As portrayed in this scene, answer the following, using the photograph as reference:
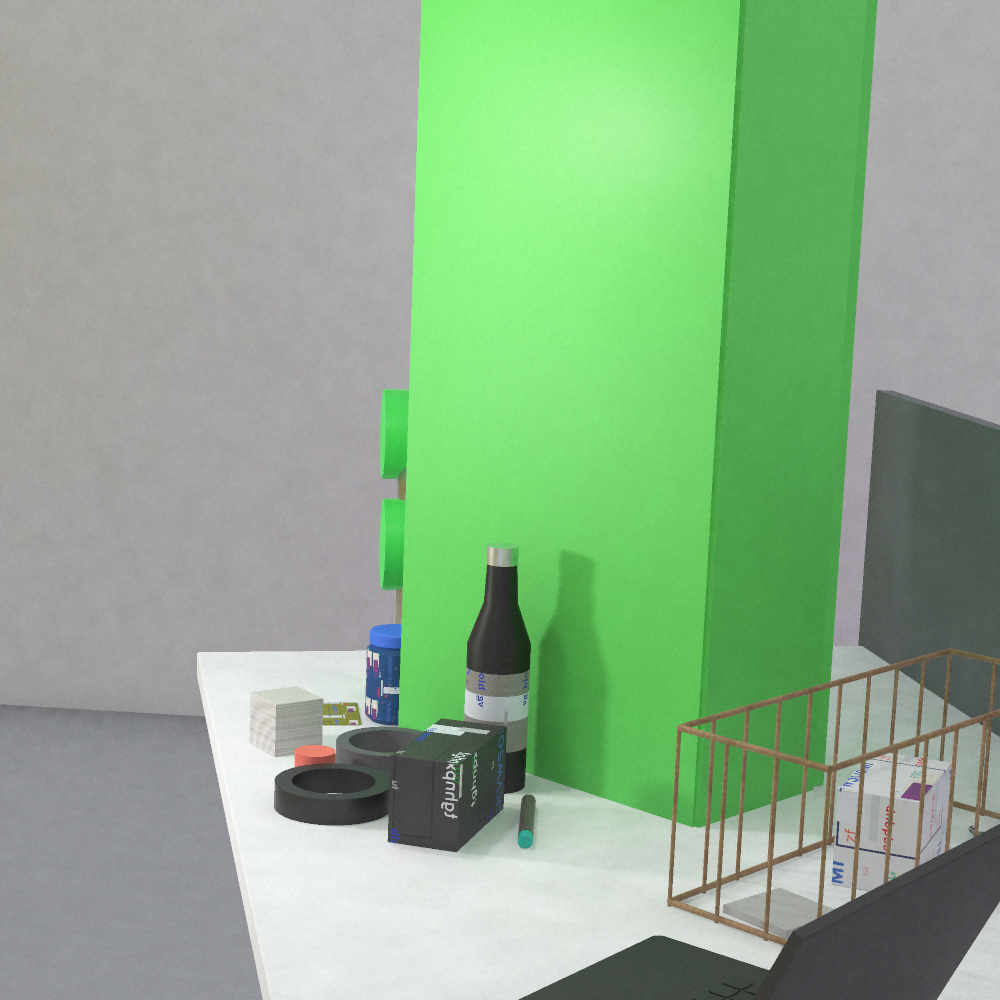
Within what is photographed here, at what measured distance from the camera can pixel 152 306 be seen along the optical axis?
525.5cm

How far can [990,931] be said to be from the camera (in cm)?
161.7

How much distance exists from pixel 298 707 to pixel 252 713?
5.6 cm

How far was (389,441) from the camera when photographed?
2220mm

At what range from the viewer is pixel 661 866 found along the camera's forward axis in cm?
173.4

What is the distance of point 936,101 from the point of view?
5.027 m

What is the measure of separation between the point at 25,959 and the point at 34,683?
173.5cm

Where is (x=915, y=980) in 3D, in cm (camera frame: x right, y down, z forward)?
(27.0, 31.2, 132.6)

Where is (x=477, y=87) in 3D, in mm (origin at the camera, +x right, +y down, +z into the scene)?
(-21, -392, 1940)

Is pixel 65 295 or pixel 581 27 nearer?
pixel 581 27

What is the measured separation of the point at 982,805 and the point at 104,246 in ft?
12.339

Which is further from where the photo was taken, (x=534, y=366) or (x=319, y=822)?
(x=534, y=366)

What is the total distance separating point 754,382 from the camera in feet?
5.909

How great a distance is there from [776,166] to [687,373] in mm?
195

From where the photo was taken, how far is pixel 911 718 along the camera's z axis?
2.230 m

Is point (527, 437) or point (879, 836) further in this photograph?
point (527, 437)

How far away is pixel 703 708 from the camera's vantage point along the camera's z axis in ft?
5.976

